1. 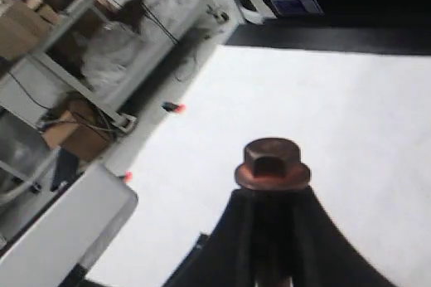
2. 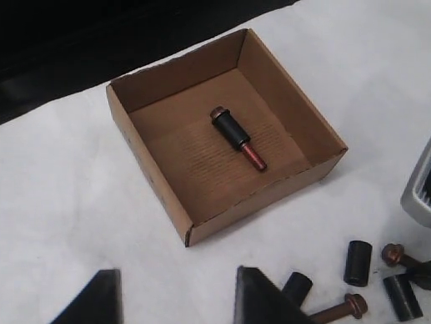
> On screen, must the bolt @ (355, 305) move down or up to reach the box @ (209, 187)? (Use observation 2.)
Up.
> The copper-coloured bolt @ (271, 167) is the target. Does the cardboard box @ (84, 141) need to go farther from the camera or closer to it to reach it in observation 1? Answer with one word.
Closer.
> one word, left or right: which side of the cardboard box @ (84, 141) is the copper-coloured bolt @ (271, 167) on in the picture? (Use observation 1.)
Right.
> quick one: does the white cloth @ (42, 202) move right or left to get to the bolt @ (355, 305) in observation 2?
Right.
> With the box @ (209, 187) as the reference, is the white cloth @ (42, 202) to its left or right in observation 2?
Left.
